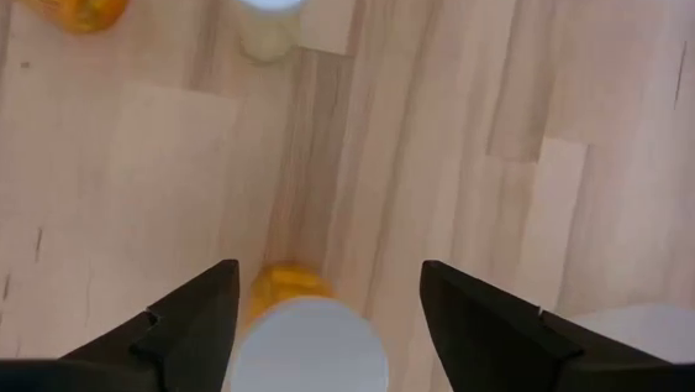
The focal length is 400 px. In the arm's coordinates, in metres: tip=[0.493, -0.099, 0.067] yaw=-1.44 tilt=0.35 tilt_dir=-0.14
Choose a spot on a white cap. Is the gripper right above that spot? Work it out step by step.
White cap: at (309, 375)
Going straight down, the gripper lands at: (306, 247)
Offset right in the picture ≈ -0.007 m
Offset up in the picture ≈ -0.027 m
Picture right, in the arm's axes = (cos(yaw), sin(yaw)) = (cos(-1.44), sin(-1.44)) = (0.130, -0.991)
Picture up, in the arm's axes = (-sin(yaw), cos(yaw)) = (0.991, 0.130)
Move = offset right · picture right + offset up · picture up = -0.007 · (0.130, -0.991) + (-0.027) · (0.991, 0.130) = (-0.028, 0.003) m
New position = tip + move = (0.493, -0.099) + (-0.028, 0.003) = (0.465, -0.096) m
Length of the move = √((-0.028)² + 0.003²) = 0.028 m
Lined up (within 0.02 m)? 0.028 ≥ 0.02, so no
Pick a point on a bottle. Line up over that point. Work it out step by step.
Bottle: at (84, 5)
Going straight down, the gripper lands at: (306, 247)
Offset right in the picture ≈ -0.085 m
Offset up in the picture ≈ 0.091 m
Picture right, in the arm's axes = (cos(yaw), sin(yaw)) = (cos(-1.44), sin(-1.44)) = (0.130, -0.991)
Picture up, in the arm's axes = (-sin(yaw), cos(yaw)) = (0.991, 0.130)
Move = offset right · picture right + offset up · picture up = -0.085 · (0.130, -0.991) + 0.091 · (0.991, 0.130) = (0.079, 0.096) m
New position = tip + move = (0.493, -0.099) + (0.079, 0.096) = (0.572, -0.003) m
Length of the move = √(0.079² + 0.096²) = 0.124 m
Lined up to begin with (within 0.02 m)? 0.124 ≥ 0.02, so no
